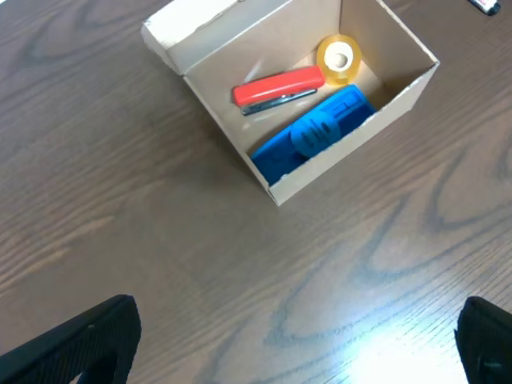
**In a NumPy image array indexed as img[row, col] with row 0 at the top, is the row index of the tape roll larger than that of the blue magnetic whiteboard duster?**
No

**Suppose a fan blew on the blue magnetic whiteboard duster from the side that faces the centre of the picture. Which way would it get pushed, right or left?**
Right

**To move the blue magnetic whiteboard duster to the centre of the picture, should it be slid right or left?**
Left

